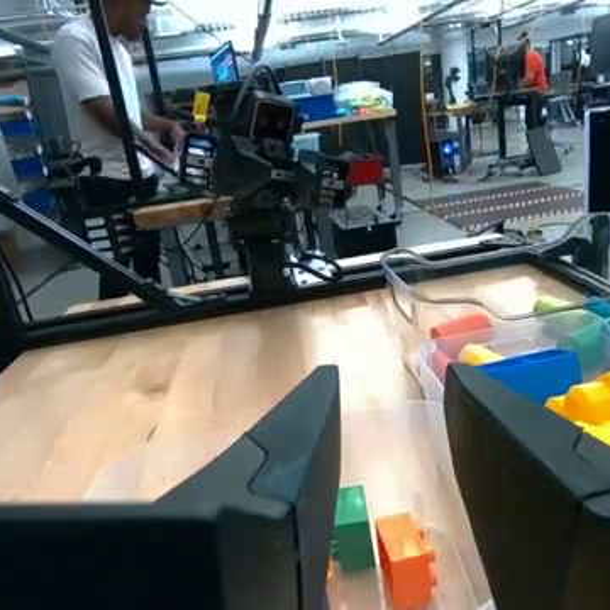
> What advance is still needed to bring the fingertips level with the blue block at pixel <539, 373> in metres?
0.236
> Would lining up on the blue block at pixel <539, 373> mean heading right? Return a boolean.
true
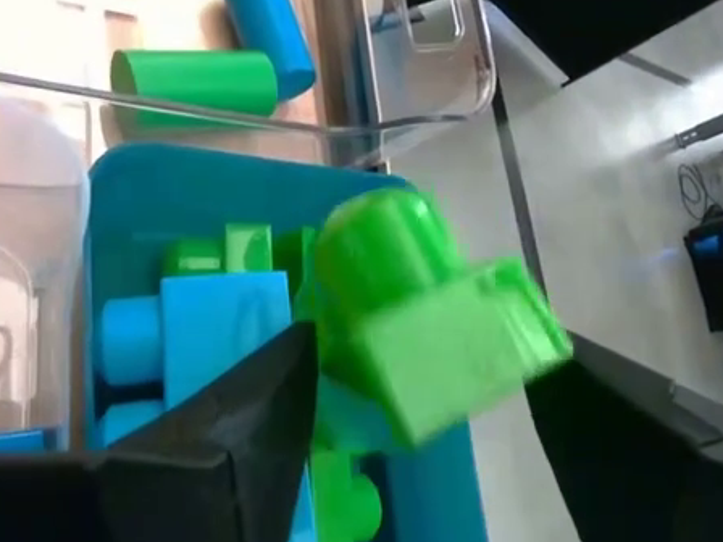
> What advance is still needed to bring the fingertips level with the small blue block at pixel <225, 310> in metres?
0.047
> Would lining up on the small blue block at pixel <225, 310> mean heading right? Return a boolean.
false
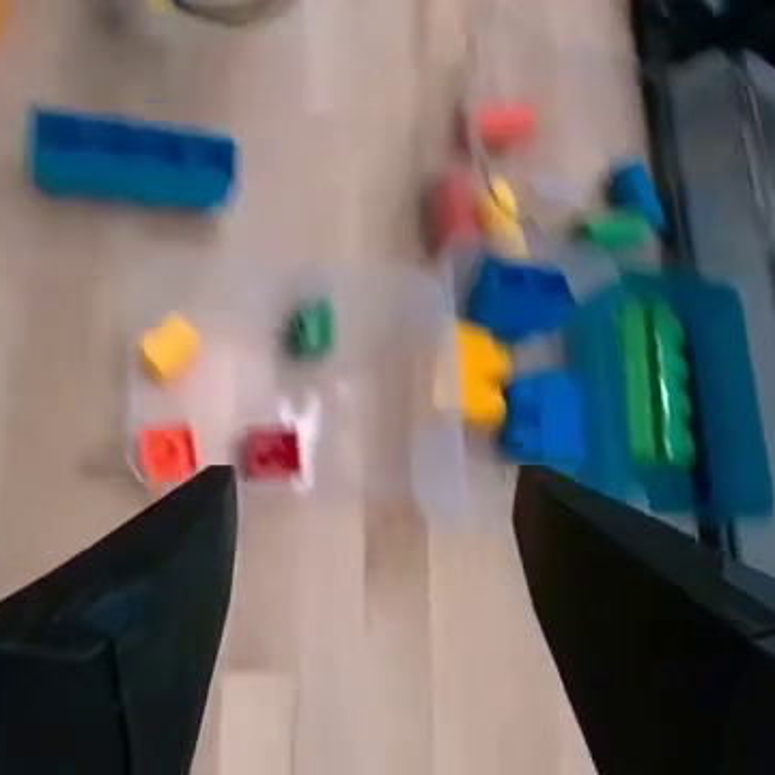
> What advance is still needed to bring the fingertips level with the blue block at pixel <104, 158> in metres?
0.357
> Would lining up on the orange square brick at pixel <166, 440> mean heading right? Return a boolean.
false
